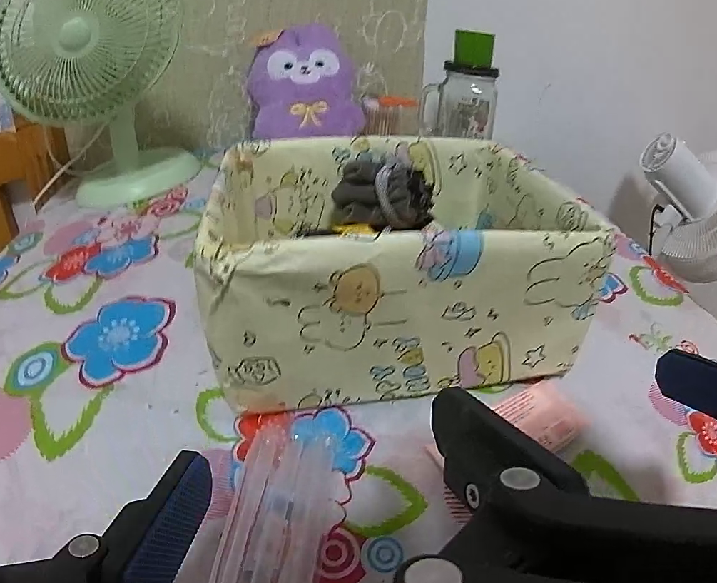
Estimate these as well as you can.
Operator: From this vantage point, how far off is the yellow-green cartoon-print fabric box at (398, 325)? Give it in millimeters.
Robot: Somewhere near 189 millimeters.
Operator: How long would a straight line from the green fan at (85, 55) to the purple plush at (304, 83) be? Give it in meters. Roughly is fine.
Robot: About 0.26 meters apart.
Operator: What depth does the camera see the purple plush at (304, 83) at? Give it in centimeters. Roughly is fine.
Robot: 50 centimeters.
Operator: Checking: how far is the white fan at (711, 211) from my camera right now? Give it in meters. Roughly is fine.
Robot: I'd estimate 0.59 meters.
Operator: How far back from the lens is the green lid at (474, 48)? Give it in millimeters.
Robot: About 479 millimeters.
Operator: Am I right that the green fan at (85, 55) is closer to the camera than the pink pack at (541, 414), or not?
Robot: no
